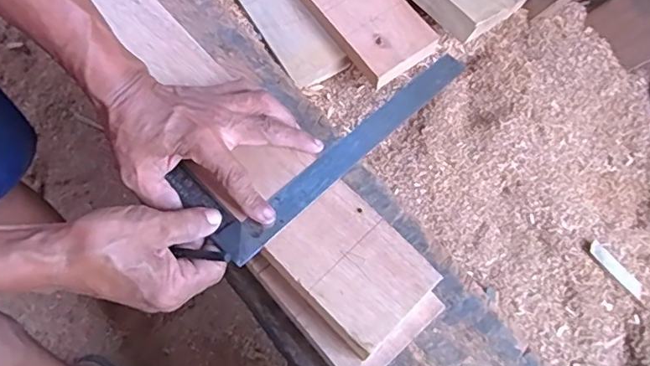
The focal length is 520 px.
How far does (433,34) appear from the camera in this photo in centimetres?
69.8

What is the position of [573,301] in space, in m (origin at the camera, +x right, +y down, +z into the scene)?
(0.347, 0.165, 0.723)

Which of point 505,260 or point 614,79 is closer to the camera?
point 505,260

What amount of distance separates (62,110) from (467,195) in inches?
39.04

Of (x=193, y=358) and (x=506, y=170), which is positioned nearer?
(x=506, y=170)

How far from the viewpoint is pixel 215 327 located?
1.058 metres

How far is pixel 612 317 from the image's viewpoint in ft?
2.395

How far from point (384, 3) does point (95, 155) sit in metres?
0.807

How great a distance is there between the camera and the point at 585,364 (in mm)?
713

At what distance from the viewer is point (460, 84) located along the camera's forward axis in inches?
30.29

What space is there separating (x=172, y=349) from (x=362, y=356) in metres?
0.728

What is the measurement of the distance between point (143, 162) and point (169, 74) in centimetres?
12.1

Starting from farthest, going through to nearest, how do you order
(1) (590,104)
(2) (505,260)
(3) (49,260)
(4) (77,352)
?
1. (4) (77,352)
2. (1) (590,104)
3. (2) (505,260)
4. (3) (49,260)

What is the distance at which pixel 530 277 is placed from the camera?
2.319 feet

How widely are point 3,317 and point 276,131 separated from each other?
1.942ft

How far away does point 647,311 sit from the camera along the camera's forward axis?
72.3 cm

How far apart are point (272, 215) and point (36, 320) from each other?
0.845 metres

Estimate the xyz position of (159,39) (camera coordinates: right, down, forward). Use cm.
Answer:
(-16.0, -13.9, 51.0)

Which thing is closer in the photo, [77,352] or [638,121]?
[638,121]

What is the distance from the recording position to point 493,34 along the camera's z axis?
81.5 cm

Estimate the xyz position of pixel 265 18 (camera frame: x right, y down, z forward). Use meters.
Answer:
(-0.087, -0.239, 0.760)

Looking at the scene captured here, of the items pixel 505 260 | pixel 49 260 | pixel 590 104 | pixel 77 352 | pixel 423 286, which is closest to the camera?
pixel 49 260

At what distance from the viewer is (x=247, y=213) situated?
1.412 ft
